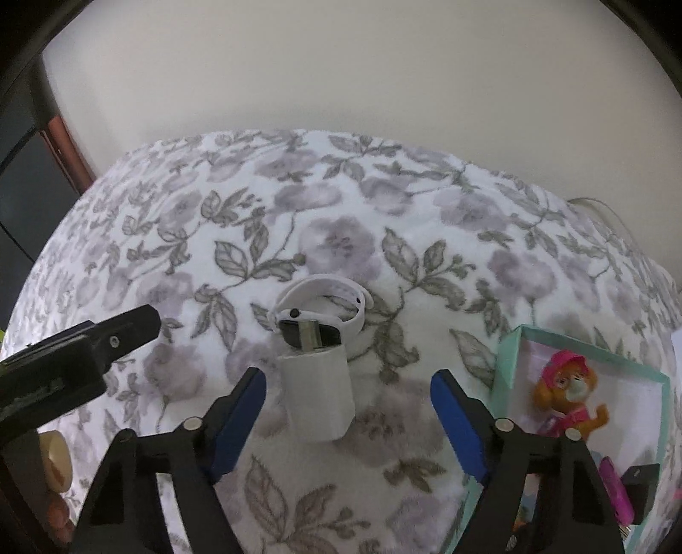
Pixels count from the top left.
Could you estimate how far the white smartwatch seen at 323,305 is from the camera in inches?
7.2in
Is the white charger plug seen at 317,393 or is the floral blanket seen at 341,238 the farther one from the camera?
The floral blanket
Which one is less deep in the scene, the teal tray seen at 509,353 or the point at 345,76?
The teal tray seen at 509,353
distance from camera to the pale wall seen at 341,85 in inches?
10.6in
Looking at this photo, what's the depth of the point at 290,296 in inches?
6.6in
